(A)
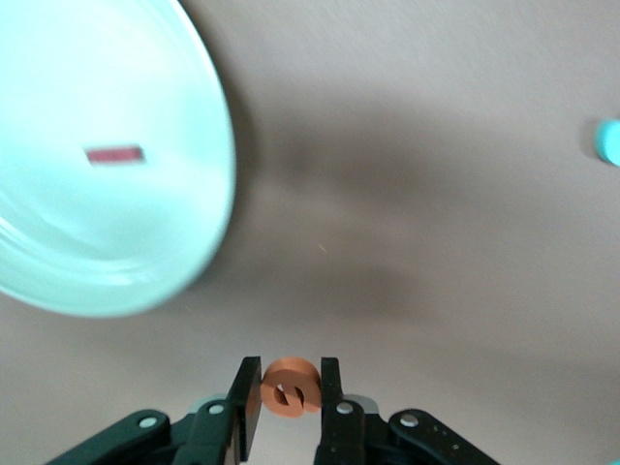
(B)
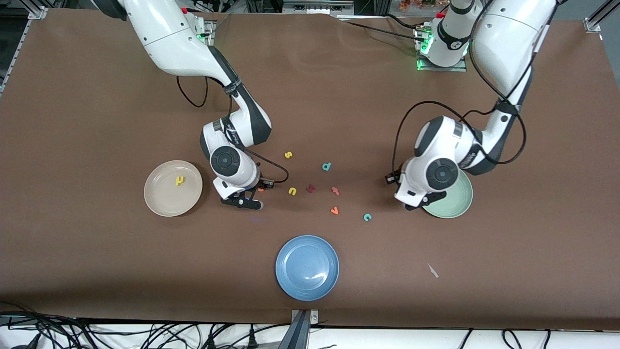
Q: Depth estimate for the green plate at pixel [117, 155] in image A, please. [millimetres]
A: ~194 mm.
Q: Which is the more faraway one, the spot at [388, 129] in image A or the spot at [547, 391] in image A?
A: The spot at [547, 391] in image A.
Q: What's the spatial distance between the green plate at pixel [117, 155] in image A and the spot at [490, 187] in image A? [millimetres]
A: ~191 mm.
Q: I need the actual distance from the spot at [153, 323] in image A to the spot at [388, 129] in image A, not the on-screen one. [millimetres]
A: ~190 mm.
